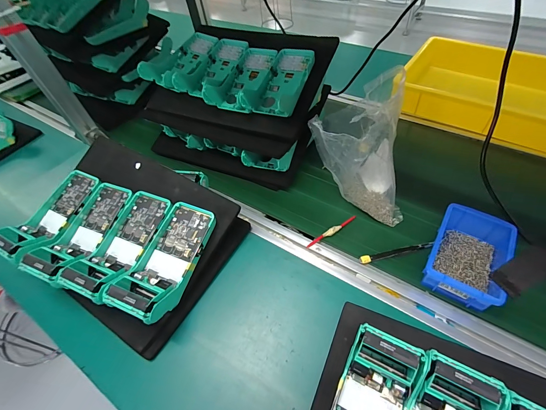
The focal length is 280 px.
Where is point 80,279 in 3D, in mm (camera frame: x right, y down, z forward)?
(-255, 99, 389)

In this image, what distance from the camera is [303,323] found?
1.314 feet

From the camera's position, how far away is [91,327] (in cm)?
41.6

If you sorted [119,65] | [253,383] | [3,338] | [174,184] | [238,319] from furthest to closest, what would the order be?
[3,338] > [119,65] > [174,184] > [238,319] > [253,383]

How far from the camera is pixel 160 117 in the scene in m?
0.586

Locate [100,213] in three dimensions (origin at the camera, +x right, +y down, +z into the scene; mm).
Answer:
(-293, 14, 496)

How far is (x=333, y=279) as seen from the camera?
436 millimetres

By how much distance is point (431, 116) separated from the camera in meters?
0.631

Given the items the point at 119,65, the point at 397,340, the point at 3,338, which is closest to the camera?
the point at 397,340

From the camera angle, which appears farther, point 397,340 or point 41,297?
point 41,297

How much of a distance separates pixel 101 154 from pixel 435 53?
86.5 cm

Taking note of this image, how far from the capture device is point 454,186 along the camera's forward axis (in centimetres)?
64.7

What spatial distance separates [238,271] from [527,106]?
85.4 centimetres

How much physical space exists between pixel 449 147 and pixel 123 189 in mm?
695

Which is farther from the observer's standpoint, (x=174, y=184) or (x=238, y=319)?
(x=174, y=184)

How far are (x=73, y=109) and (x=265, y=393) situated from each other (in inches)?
28.18

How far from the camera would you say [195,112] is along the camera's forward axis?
1.904ft

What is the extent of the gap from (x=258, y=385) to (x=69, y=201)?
45.3 cm

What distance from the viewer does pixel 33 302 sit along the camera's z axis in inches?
16.99

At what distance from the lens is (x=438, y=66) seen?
29.90 inches

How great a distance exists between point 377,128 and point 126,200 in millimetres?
418

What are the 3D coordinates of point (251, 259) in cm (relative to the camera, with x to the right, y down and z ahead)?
(-3.5, 9.3, 47.8)

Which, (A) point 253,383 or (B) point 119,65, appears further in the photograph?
(B) point 119,65
